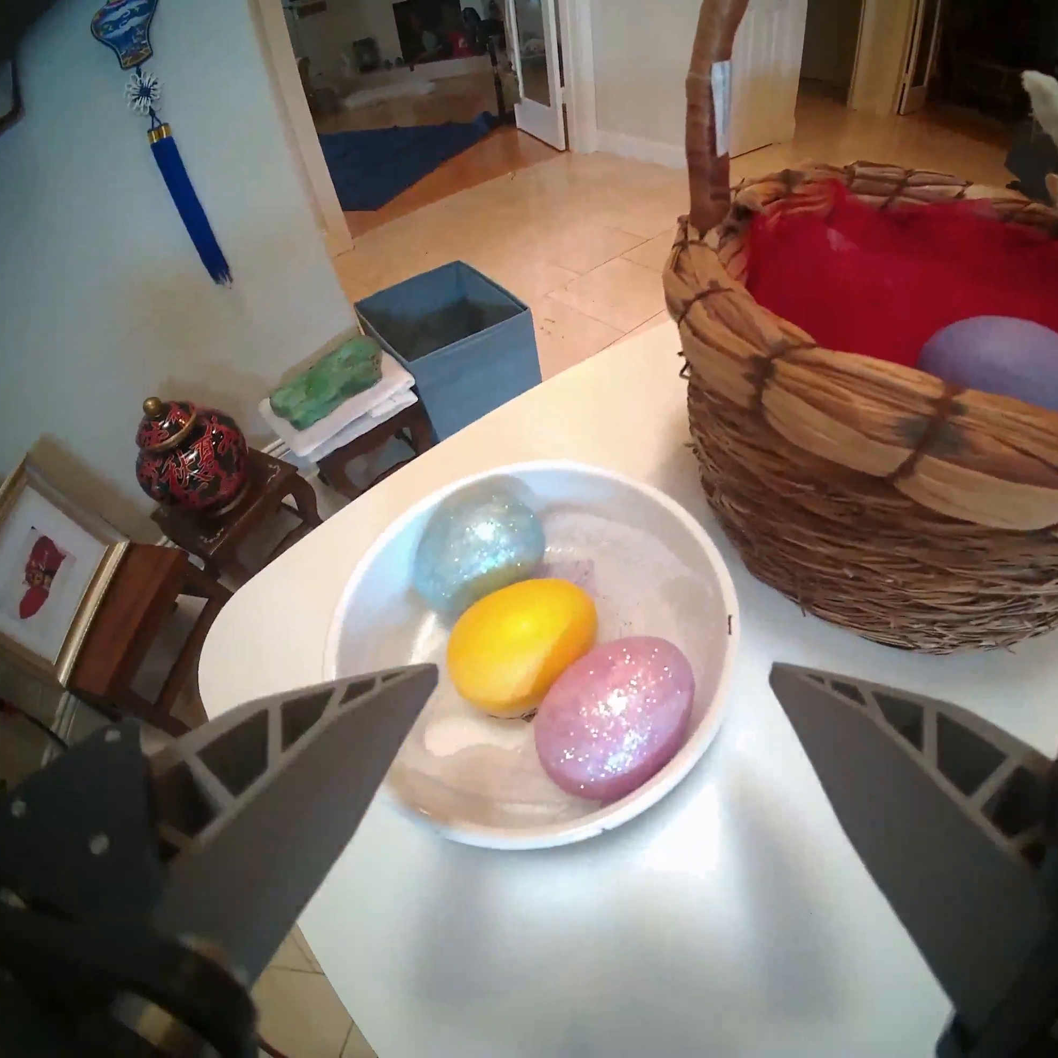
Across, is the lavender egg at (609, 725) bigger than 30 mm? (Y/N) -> Y
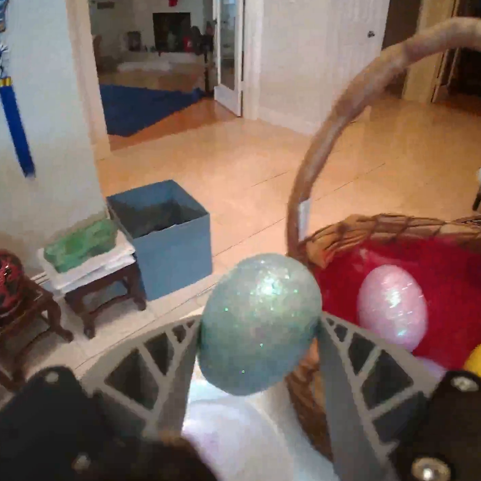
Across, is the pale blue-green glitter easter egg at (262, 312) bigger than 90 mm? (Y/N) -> N
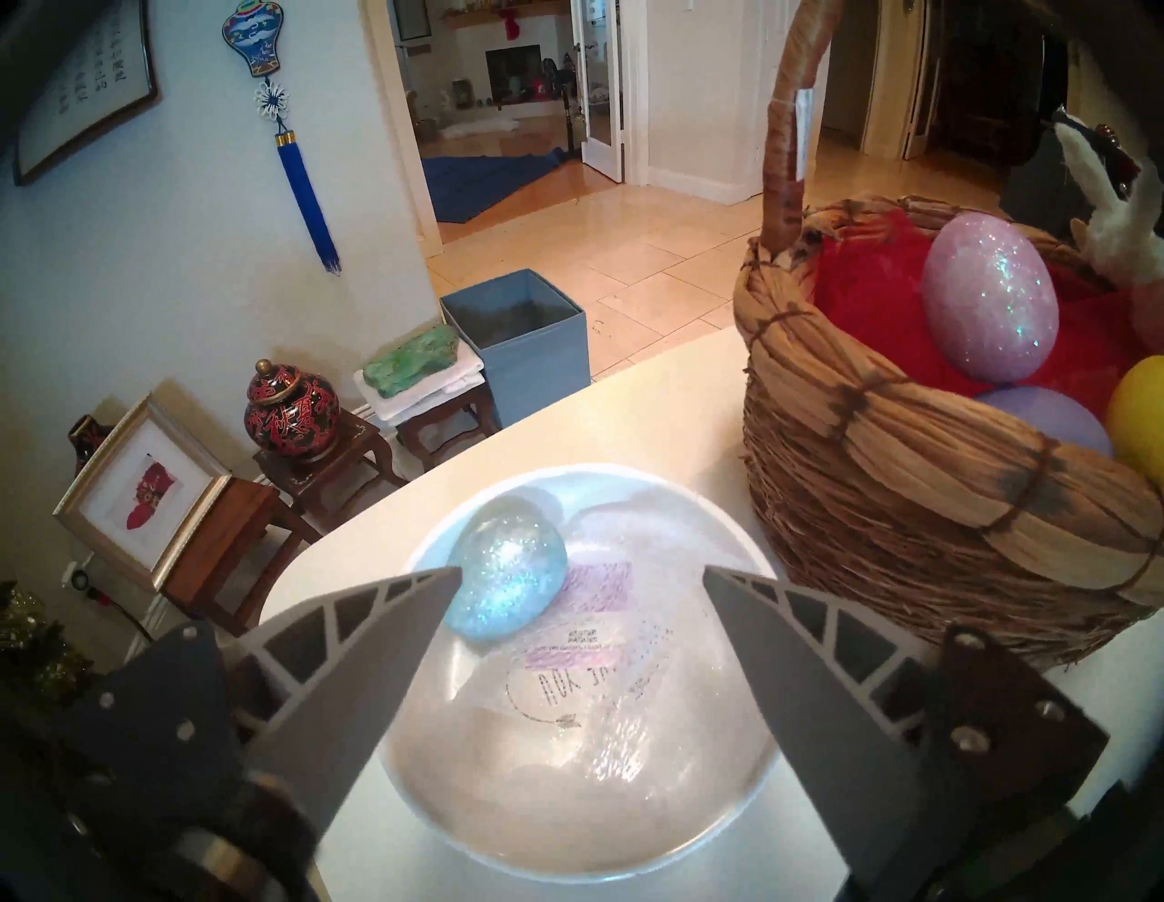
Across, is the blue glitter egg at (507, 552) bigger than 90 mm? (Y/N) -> N
